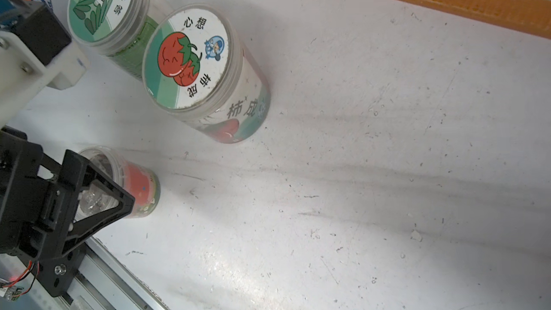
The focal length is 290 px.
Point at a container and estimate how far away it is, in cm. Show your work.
Location: (204, 80)
Edges: (161, 108), (247, 50)
Size in the image = sqrt((247 - 161)^2 + (108 - 50)^2) = 104 px
Actual size ≈ 7.8 cm
Distance from the camera = focal length * actual size / size in the image = 290 * 7.8 / 104 = 21.8 cm
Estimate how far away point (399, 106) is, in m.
0.25
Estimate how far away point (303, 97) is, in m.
0.28
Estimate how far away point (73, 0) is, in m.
0.27
